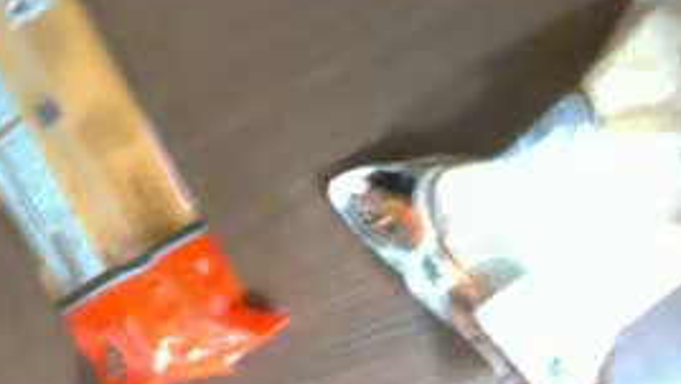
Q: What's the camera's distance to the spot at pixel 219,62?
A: 387 mm.
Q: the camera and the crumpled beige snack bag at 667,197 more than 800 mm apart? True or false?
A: False.
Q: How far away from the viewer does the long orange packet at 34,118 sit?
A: 347 mm.
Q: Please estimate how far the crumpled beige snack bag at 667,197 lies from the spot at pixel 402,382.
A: 140 mm.
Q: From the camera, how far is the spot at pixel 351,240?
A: 394 mm.
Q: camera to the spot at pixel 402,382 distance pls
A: 397 mm.
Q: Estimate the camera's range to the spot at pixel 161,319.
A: 347 mm.
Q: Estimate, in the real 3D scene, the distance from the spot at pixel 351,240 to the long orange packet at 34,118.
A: 156 mm.
